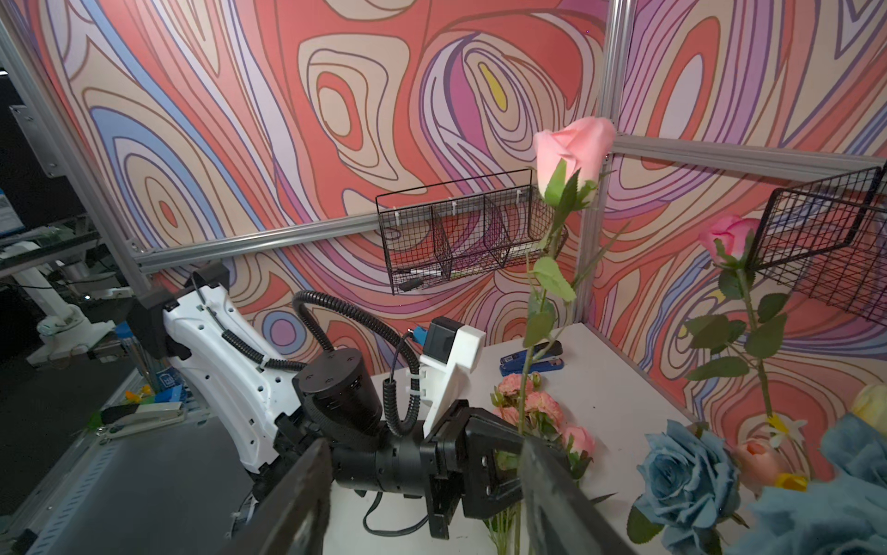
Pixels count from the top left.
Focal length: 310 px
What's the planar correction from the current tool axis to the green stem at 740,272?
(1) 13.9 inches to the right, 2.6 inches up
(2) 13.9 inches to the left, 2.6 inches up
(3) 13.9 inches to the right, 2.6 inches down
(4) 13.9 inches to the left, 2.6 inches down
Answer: (3)
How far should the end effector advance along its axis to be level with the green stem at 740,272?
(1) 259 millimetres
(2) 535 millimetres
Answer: (1)
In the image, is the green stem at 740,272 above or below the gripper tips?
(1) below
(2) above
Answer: (2)
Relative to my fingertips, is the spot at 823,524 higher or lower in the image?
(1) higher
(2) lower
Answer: (2)
